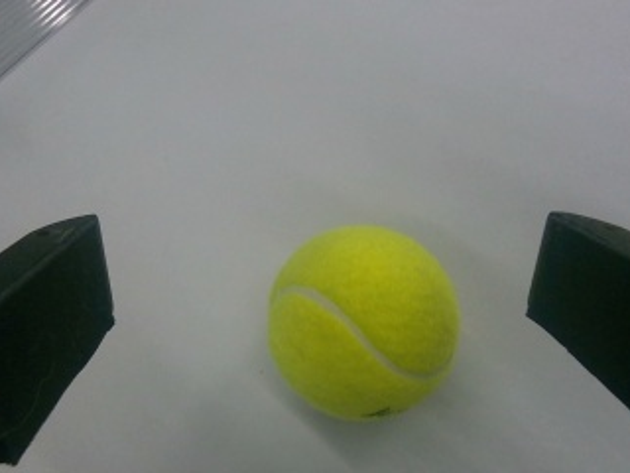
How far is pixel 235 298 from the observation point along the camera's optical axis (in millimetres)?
199

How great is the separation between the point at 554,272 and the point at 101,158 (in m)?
0.254

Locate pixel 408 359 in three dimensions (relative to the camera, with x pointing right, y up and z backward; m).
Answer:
(0.027, -0.035, -0.124)

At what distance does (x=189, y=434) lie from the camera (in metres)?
0.176

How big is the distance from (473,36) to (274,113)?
11.7cm

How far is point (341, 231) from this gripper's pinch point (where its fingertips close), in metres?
0.032

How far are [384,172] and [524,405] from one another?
115 mm

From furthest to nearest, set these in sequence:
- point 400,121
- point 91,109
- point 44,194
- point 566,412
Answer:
point 91,109
point 44,194
point 400,121
point 566,412

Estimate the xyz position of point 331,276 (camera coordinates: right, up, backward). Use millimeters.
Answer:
(5, -12, -129)

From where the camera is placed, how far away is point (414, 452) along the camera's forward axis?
159mm

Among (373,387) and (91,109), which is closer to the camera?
(373,387)

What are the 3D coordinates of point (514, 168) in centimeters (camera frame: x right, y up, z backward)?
(9.1, 3.1, -20.1)

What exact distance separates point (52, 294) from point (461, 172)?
0.183 meters

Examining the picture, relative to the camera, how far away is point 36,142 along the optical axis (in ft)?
0.904

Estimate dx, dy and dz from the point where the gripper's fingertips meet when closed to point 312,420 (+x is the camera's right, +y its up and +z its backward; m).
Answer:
(-0.003, -0.067, -0.057)

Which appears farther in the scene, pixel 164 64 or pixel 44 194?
pixel 164 64

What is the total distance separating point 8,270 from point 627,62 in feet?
0.862

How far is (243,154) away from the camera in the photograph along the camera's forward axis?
0.777 ft

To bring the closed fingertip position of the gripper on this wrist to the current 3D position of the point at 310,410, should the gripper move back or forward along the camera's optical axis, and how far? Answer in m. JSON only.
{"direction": "forward", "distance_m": 0.059}

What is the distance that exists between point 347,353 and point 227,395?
8.1 centimetres

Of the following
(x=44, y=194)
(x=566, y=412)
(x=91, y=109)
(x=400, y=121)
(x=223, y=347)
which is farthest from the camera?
(x=91, y=109)

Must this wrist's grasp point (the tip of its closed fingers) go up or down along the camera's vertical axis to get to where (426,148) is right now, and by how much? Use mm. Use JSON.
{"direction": "up", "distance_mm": 50}

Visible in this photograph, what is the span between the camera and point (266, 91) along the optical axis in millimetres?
254

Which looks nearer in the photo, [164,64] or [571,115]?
[571,115]

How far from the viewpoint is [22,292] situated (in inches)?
2.38

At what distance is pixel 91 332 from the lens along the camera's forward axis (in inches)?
2.99

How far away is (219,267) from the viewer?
20.9cm
